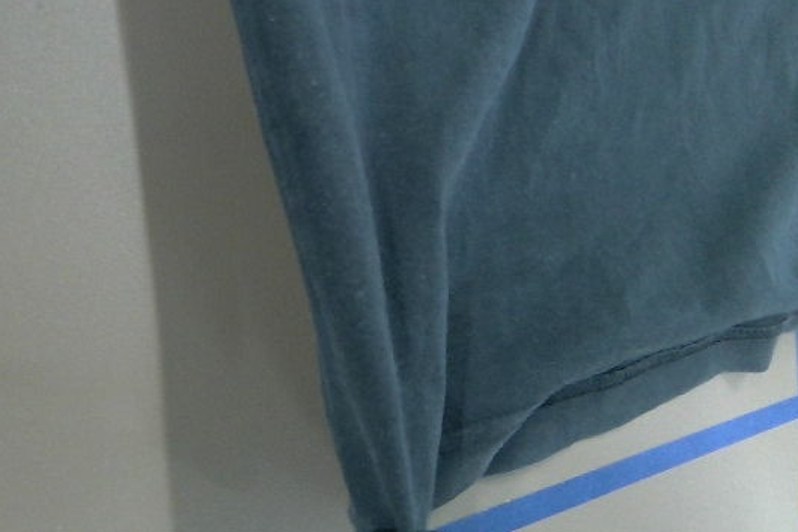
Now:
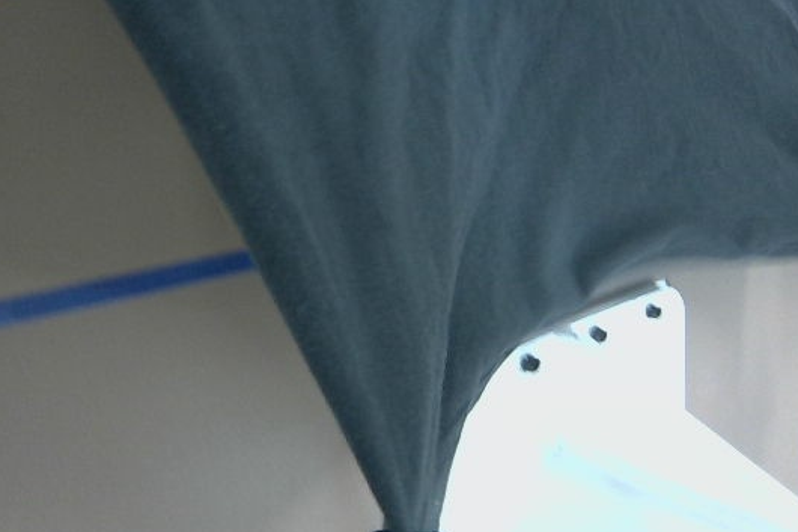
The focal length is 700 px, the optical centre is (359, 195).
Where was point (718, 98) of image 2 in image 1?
out of view
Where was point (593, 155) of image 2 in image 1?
out of view
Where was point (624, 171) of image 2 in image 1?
out of view
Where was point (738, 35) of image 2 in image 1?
out of view
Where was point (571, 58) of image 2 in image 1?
out of view
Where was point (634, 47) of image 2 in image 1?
out of view
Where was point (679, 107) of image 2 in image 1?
out of view
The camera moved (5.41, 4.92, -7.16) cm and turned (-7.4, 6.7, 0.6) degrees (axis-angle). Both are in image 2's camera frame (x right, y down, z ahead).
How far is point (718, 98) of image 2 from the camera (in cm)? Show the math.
In image 1: out of view, so can't triangulate
Estimated depth ≈ 44.2 cm
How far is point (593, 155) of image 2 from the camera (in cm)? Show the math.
In image 1: out of view, so can't triangulate
Estimated depth ≈ 37.8 cm
